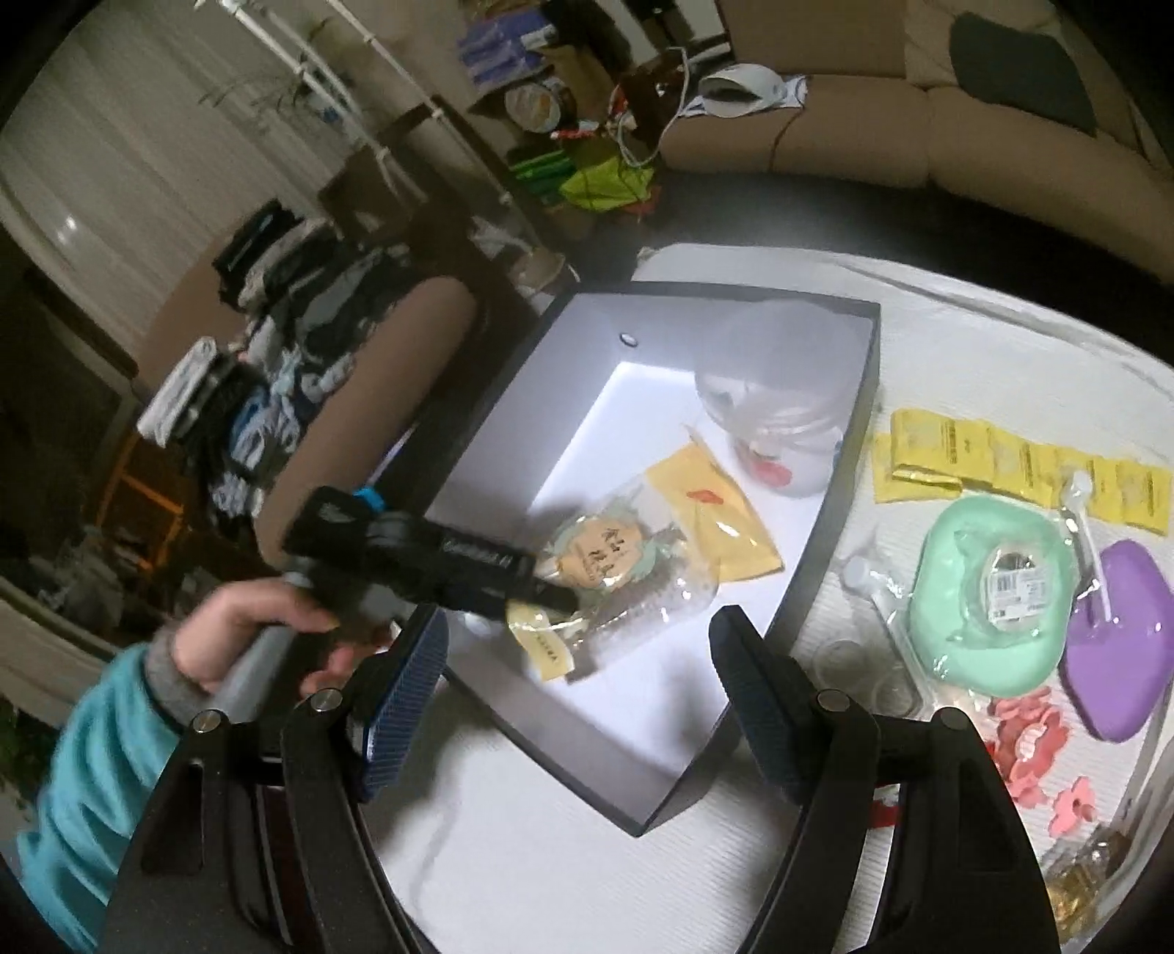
(1) open gripper how much for the yellow pouch at (715, 514)?
Solution: ~0.050m
